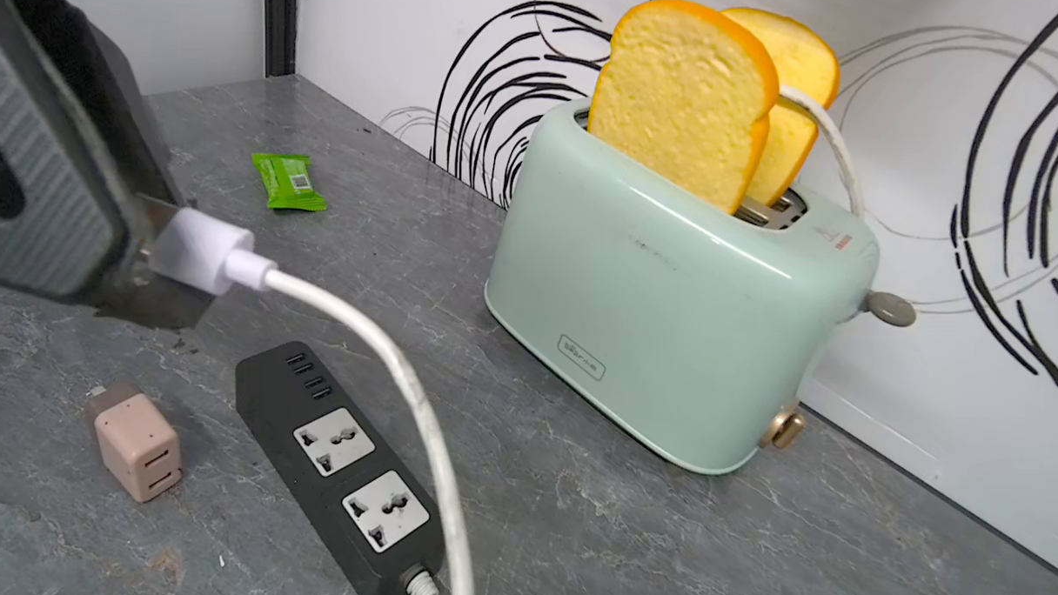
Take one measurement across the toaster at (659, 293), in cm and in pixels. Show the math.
Physical size: about 21.2 cm
Edges: (503, 231), (818, 357)
Apparent size = sqrt((818 - 503)^2 + (357 - 231)^2) = 339 px
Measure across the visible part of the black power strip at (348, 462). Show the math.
Physical size: about 5.5 cm
Edges: (296, 497), (385, 438)
Apparent size = sqrt((385 - 296)^2 + (497 - 438)^2) = 107 px
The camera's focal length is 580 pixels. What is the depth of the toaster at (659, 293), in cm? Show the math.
Distance from the camera = focal length * physical size / apparent size = 580 * 21.2 / 339 = 36.3 cm
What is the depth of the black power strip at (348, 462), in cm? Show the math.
Distance from the camera = focal length * physical size / apparent size = 580 * 5.5 / 107 = 29.8 cm
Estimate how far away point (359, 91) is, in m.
0.748
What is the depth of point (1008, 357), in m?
0.422
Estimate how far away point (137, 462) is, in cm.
28.6
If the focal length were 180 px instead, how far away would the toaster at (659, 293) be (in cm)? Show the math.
Distance from the camera = focal length * physical size / apparent size = 180 * 21.2 / 339 = 11.3 cm
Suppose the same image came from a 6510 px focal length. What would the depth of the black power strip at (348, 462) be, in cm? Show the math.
Distance from the camera = focal length * physical size / apparent size = 6510 * 5.5 / 107 = 334.6 cm
